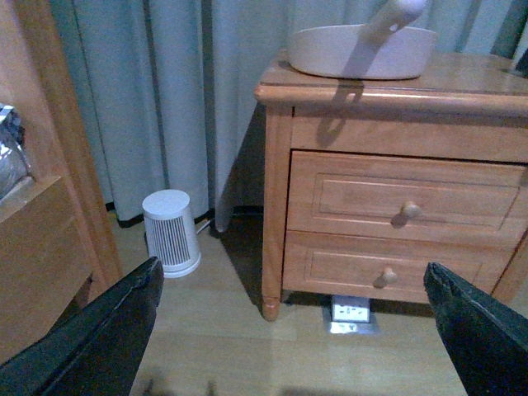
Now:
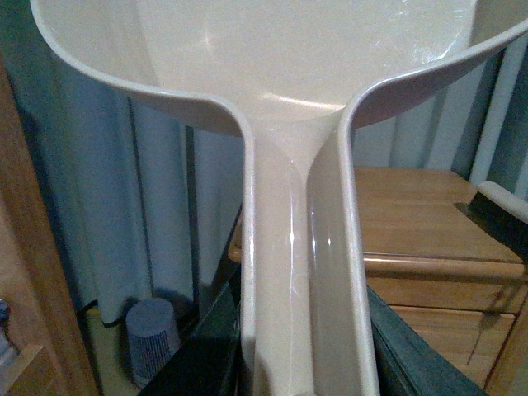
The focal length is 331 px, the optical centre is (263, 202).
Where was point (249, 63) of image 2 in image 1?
out of view
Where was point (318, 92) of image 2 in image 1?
out of view
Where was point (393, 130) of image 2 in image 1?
hidden
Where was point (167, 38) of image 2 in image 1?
out of view
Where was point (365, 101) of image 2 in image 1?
out of view
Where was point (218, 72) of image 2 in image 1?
out of view
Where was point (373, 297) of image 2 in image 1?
on the gripper
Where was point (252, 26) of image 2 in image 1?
out of view
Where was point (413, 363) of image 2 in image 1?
on the gripper
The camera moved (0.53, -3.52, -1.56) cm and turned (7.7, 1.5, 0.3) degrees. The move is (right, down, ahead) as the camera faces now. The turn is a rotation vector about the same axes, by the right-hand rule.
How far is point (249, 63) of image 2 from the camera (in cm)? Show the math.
In image 1: out of view, so can't triangulate
Estimated depth ≈ 17.5 cm
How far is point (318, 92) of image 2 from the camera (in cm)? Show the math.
In image 1: out of view, so can't triangulate
Estimated depth ≈ 16.6 cm
